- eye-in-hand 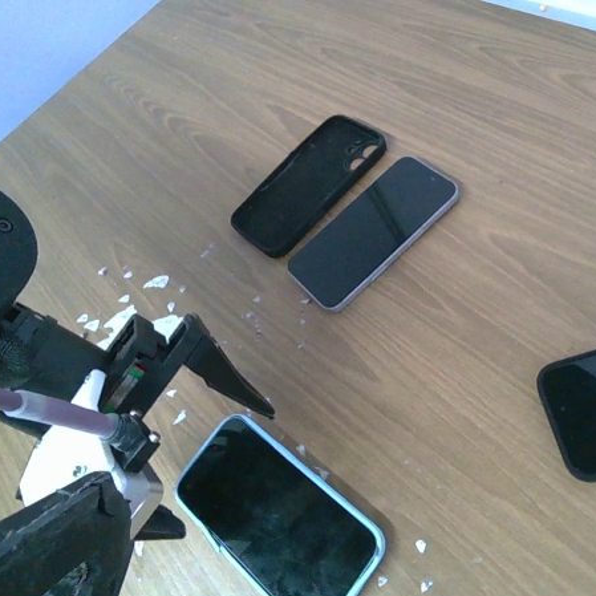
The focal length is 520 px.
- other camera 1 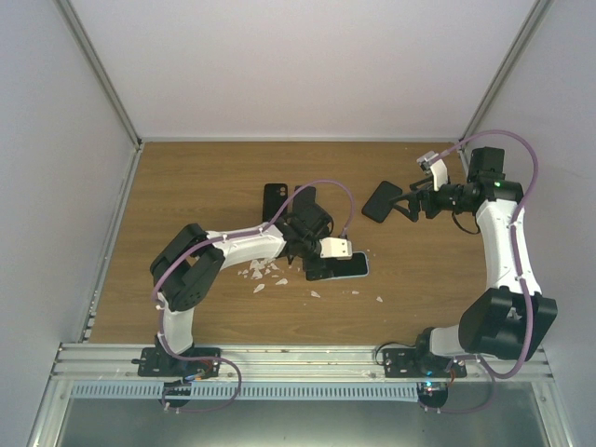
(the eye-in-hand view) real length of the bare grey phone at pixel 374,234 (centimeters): 14.8
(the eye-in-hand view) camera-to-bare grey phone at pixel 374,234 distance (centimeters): 42.4
